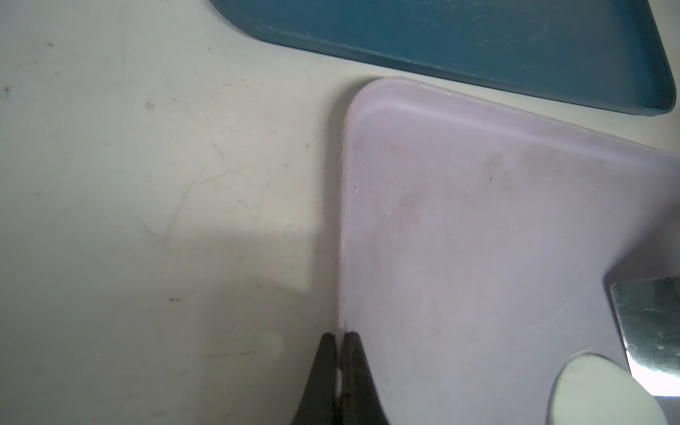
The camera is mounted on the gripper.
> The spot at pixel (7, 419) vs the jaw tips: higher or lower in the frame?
Lower
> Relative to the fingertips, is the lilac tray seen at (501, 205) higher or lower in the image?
Higher
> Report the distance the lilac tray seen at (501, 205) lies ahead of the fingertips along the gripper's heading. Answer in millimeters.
54 millimeters
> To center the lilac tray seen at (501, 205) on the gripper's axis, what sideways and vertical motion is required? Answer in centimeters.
Right by 9.1 centimeters, then up by 3.0 centimeters
